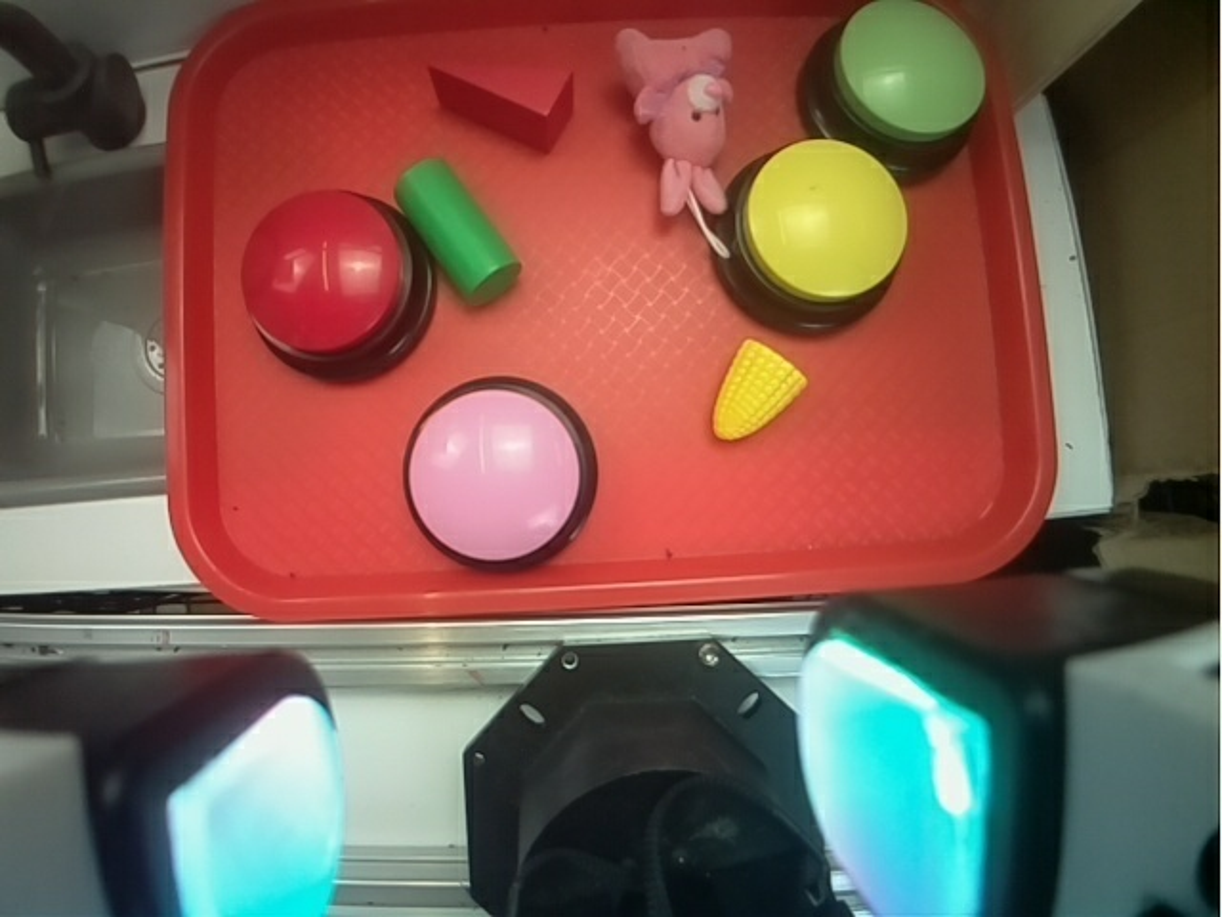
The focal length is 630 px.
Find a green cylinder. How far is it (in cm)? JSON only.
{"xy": [461, 230], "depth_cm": 26.6}
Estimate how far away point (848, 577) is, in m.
0.278
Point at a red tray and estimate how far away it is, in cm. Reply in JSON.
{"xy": [209, 554], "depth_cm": 27.7}
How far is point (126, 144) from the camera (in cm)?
29.6
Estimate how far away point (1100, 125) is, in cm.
29.6
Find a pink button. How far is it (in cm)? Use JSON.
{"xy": [499, 472], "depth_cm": 25.8}
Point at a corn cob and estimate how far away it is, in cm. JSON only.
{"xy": [757, 390], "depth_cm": 27.3}
